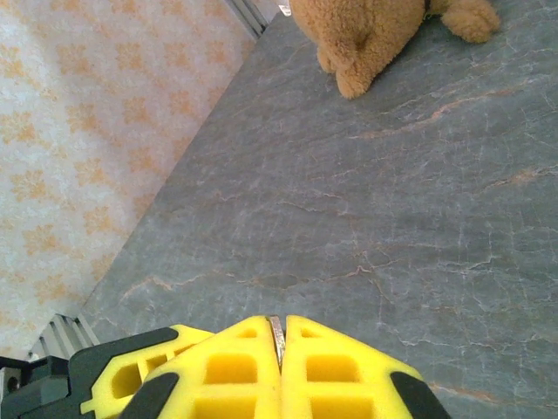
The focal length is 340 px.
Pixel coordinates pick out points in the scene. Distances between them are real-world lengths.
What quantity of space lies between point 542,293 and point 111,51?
2.268 feet

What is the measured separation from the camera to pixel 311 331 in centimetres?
8.2

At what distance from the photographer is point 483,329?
0.772ft

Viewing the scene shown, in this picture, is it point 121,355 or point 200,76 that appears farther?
point 200,76

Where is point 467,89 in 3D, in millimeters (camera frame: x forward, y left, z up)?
(344, -189, 119)

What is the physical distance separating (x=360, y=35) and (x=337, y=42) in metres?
0.030

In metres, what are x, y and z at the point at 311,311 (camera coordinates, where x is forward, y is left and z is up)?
(0.321, -0.027, -0.098)

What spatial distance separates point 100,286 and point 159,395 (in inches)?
23.57

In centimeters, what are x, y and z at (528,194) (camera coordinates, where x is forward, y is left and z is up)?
(26.2, -19.1, 1.0)

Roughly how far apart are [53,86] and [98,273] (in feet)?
1.119

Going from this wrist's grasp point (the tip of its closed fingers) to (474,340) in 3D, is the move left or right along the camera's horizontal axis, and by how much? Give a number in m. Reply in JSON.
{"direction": "right", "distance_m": 0.134}

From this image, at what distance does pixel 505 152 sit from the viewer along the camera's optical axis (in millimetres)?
289

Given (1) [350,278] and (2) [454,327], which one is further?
(1) [350,278]

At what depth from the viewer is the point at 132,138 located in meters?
0.652

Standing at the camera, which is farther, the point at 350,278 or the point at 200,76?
the point at 200,76

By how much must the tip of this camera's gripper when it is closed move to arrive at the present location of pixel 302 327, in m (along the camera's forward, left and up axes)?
(-0.010, -0.004, 0.005)

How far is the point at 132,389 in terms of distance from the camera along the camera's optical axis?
130 mm

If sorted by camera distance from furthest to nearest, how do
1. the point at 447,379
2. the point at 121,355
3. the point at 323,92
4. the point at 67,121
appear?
the point at 67,121, the point at 323,92, the point at 447,379, the point at 121,355

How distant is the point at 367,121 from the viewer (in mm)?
404

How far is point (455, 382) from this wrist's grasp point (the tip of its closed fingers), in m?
0.199

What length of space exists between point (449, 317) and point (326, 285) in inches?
4.35

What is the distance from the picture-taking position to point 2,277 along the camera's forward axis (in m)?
0.552

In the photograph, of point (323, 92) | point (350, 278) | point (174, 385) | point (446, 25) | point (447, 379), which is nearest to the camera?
point (174, 385)

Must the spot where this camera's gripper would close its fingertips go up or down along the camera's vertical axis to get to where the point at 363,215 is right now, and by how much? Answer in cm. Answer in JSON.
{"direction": "up", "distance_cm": 2.7}

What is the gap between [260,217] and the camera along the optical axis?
16.85 inches

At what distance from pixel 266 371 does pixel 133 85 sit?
68.3 centimetres

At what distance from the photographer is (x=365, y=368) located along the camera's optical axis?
6.6 centimetres
